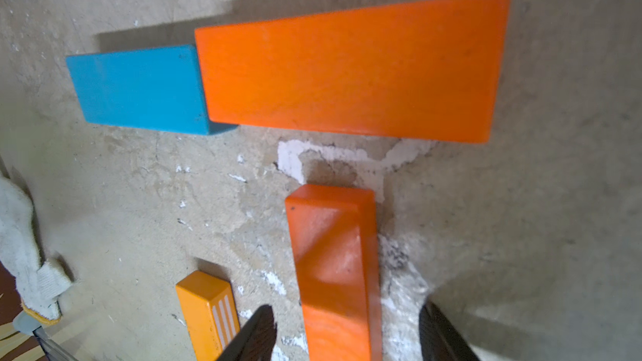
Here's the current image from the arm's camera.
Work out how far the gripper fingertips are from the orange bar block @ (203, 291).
Looks like 8.9 cm.
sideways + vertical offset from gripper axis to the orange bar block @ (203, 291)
The gripper should go 7.7 cm left and 2.8 cm down.
